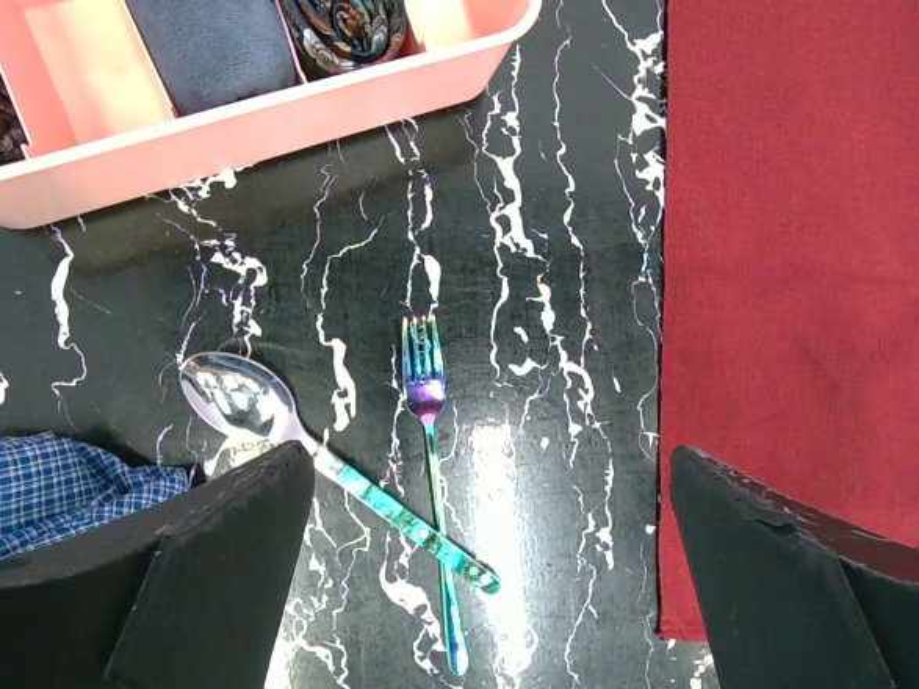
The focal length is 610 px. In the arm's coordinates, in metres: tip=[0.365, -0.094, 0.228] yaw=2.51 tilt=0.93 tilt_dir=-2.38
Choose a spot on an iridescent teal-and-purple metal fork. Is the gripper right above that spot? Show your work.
Iridescent teal-and-purple metal fork: pixel (423, 385)
Going straight down, the gripper lands at: (415, 431)
Error right in the picture ≈ 0.004 m
Error up in the picture ≈ 0.027 m
Picture right, in the arm's axes = (cos(yaw), sin(yaw)) = (cos(2.51), sin(2.51)) = (-0.807, 0.590)
Picture up, in the arm's axes = (-sin(yaw), cos(yaw)) = (-0.590, -0.807)
Move = error right × picture right + error up × picture up = 0.004 × (-0.807, 0.590) + 0.027 × (-0.590, -0.807) = (-0.019, -0.019) m
Goal = tip + move = (0.365, -0.094) + (-0.019, -0.019) = (0.346, -0.113) m
Length of the move = √((-0.019)² + (-0.019)²) = 0.027 m
Lined up (within 0.02 m)? 0.027 ≥ 0.02, so no
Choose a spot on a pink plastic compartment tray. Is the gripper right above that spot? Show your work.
Pink plastic compartment tray: pixel (268, 118)
Going straight down, the gripper lands at: (415, 431)
Error right in the picture ≈ -0.077 m
Error up in the picture ≈ 0.147 m
Picture right, in the arm's axes = (cos(yaw), sin(yaw)) = (cos(2.51), sin(2.51)) = (-0.807, 0.590)
Picture up, in the arm's axes = (-sin(yaw), cos(yaw)) = (-0.590, -0.807)
Move = error right × picture right + error up × picture up = -0.077 × (-0.807, 0.590) + 0.147 × (-0.590, -0.807) = (-0.025, -0.164) m
Goal = tip + move = (0.365, -0.094) + (-0.025, -0.164) = (0.340, -0.258) m
Length of the move = √((-0.025)² + (-0.164)²) = 0.166 m
Lined up (within 0.02 m)? 0.166 ≥ 0.02, so no
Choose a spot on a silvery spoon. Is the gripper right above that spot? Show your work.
Silvery spoon: pixel (237, 396)
Going straight down, the gripper lands at: (415, 431)
Error right in the picture ≈ -0.094 m
Error up in the picture ≈ 0.018 m
Picture right, in the arm's axes = (cos(yaw), sin(yaw)) = (cos(2.51), sin(2.51)) = (-0.807, 0.590)
Picture up, in the arm's axes = (-sin(yaw), cos(yaw)) = (-0.590, -0.807)
Move = error right × picture right + error up × picture up = -0.094 × (-0.807, 0.590) + 0.018 × (-0.590, -0.807) = (0.065, -0.070) m
Goal = tip + move = (0.365, -0.094) + (0.065, -0.070) = (0.430, -0.164) m
Length of the move = √(0.065² + (-0.070)²) = 0.096 m
Lined up (within 0.02 m)? 0.096 ≥ 0.02, so no
